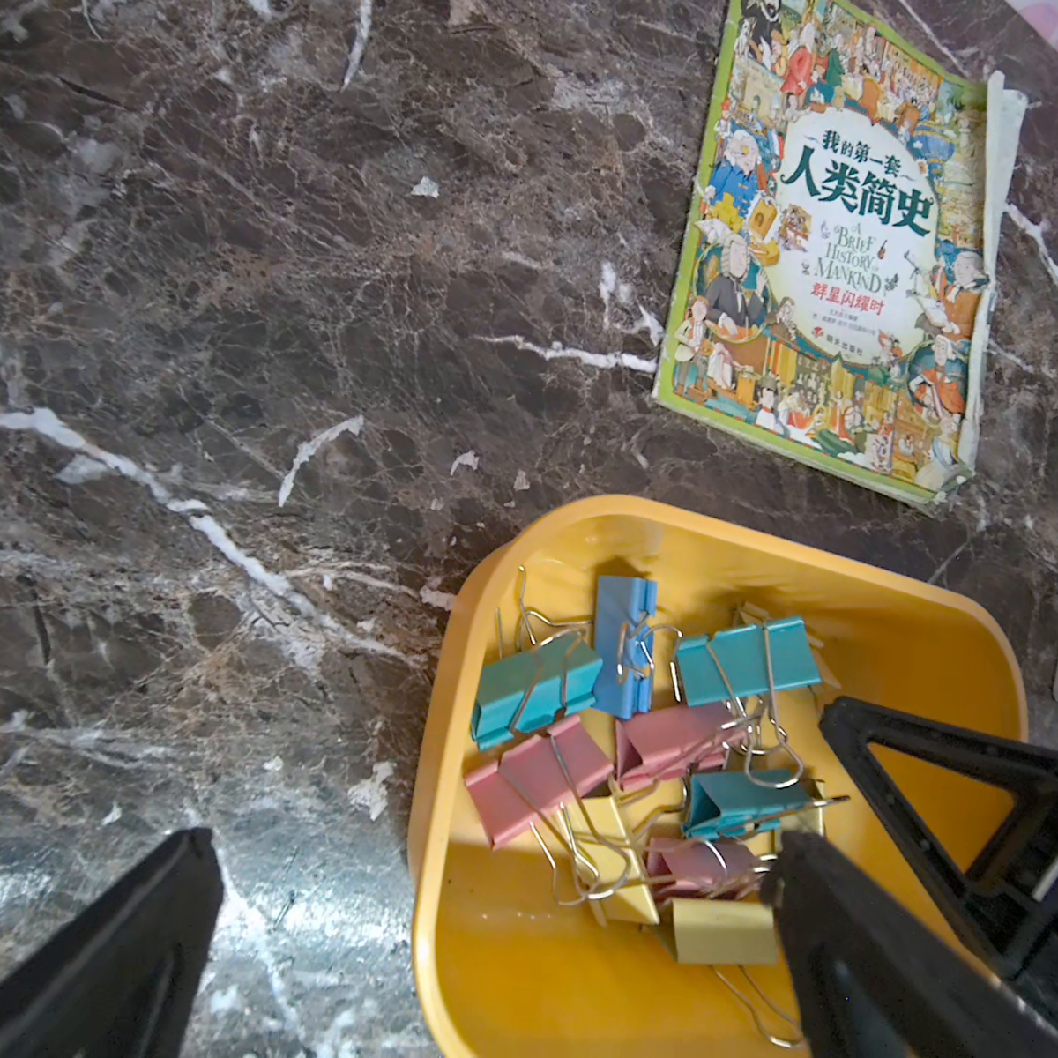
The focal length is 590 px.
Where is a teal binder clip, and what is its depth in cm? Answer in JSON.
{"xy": [534, 689], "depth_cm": 21.4}
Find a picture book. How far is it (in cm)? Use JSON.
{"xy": [828, 321], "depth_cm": 29.2}
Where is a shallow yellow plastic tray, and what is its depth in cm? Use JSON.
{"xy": [528, 982], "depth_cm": 19.6}
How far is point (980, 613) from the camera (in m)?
0.230
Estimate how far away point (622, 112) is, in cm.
26.4
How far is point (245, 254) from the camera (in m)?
0.208
